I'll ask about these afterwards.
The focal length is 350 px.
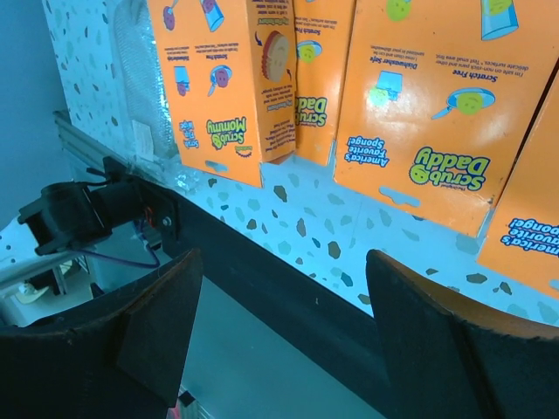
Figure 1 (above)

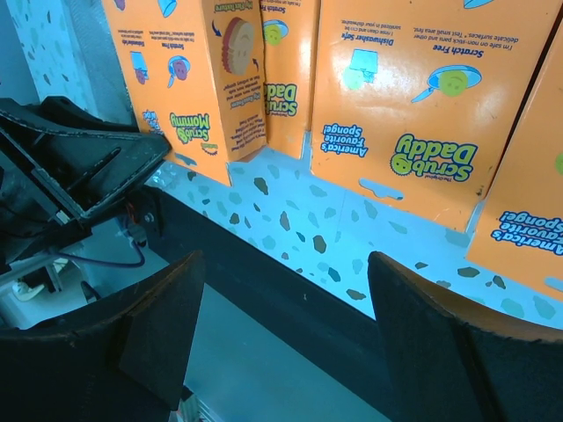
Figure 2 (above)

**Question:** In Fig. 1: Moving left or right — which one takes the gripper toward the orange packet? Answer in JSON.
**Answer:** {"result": "right"}

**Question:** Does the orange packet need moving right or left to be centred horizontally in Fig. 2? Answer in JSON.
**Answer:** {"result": "right"}

